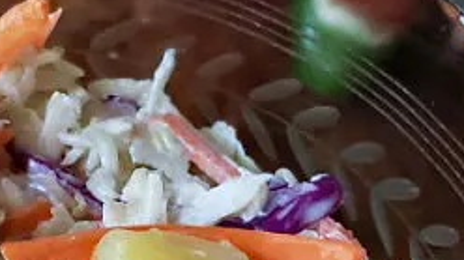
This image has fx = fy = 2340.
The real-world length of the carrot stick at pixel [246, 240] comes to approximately 6 centimeters.
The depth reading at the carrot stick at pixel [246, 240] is 38 centimeters.
